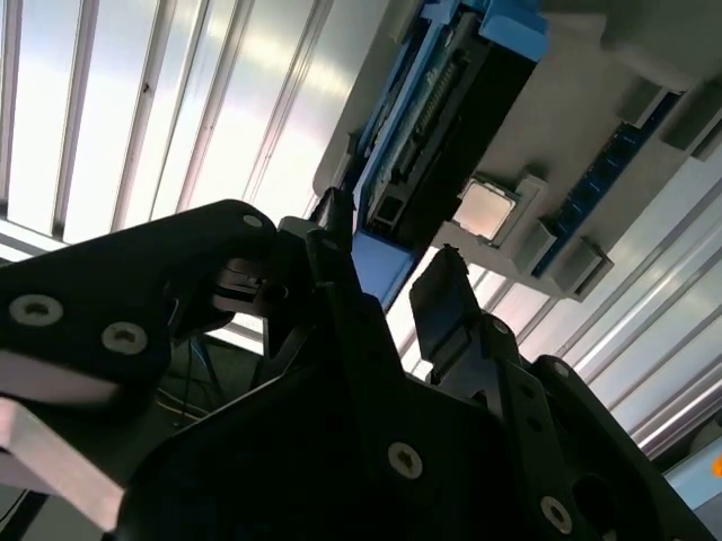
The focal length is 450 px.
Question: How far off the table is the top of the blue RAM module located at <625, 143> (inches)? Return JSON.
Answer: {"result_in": 1.2}

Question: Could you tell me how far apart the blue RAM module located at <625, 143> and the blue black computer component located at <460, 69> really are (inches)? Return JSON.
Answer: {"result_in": 7.4}

